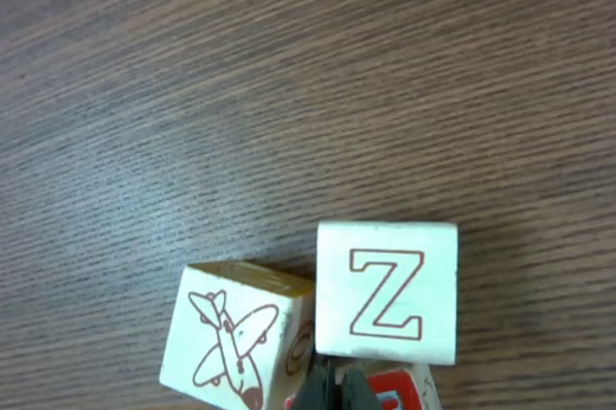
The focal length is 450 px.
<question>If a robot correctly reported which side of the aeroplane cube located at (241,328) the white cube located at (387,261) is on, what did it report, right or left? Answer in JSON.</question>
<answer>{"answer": "right"}</answer>
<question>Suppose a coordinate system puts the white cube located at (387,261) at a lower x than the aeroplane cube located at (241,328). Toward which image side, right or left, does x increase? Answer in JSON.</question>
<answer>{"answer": "left"}</answer>
